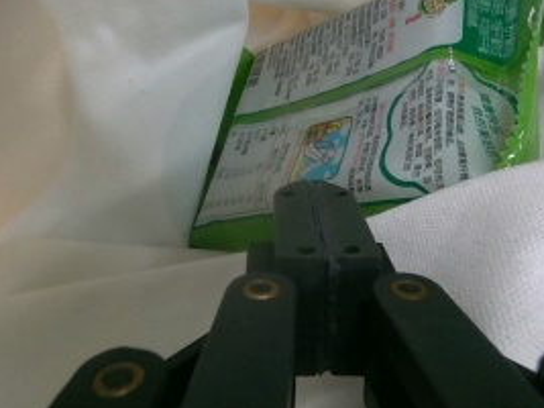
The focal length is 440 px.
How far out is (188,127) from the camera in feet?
0.588

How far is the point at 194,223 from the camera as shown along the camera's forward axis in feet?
0.607

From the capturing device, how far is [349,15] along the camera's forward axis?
185 mm

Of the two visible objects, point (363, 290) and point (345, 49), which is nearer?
point (363, 290)

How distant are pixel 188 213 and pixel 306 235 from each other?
0.356 feet

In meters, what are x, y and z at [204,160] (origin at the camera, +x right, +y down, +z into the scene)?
(-0.028, -0.019, 0.187)

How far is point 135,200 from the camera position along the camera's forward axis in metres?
0.175

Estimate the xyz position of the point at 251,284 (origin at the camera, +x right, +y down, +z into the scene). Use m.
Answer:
(-0.003, 0.013, 0.073)

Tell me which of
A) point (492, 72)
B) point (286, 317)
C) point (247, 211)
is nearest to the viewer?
point (286, 317)

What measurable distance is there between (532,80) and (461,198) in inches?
2.47

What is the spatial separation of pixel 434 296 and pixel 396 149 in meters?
0.084

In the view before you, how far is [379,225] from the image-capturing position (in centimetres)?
10.7

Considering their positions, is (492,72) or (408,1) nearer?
(492,72)

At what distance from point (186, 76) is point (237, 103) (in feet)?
0.098

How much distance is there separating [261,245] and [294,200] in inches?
0.64

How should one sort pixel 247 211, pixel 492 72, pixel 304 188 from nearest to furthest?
1. pixel 304 188
2. pixel 492 72
3. pixel 247 211

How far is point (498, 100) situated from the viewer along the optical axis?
13.9 centimetres

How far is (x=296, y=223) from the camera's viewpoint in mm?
90

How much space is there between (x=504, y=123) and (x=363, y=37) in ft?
0.222

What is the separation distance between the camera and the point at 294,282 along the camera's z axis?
0.256 feet

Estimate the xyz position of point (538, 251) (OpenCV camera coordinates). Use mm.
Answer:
(58, 10, 97)

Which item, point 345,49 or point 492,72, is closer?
point 492,72

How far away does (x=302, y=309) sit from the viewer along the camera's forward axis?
78 mm
